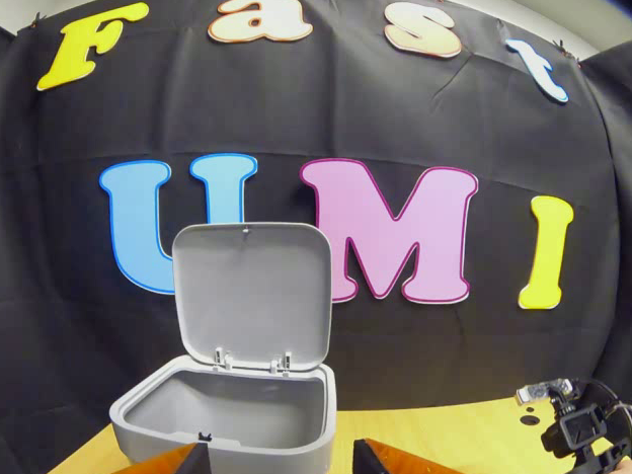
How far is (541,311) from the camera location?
0.654m

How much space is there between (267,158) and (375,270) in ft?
1.067

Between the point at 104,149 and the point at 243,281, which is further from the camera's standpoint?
the point at 104,149

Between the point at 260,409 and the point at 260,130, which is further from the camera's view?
the point at 260,130

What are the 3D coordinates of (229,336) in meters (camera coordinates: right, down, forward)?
(-0.113, 0.147, 0.393)

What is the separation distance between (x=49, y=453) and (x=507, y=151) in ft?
5.038

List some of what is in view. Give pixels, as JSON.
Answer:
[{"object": "garbage bin", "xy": [231, 441]}]

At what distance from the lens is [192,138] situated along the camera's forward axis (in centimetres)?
59.3

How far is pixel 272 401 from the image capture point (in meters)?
0.386

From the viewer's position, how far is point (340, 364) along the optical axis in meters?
0.655

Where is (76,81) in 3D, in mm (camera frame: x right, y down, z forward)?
(-560, -480, 551)

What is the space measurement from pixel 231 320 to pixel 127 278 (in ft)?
1.207

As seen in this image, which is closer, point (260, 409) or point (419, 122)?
point (260, 409)

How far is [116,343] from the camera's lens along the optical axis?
623 mm

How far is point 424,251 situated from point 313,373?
1.232 ft

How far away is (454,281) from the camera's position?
0.639 m

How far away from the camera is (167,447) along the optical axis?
7.36 inches

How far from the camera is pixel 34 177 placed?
0.574 meters
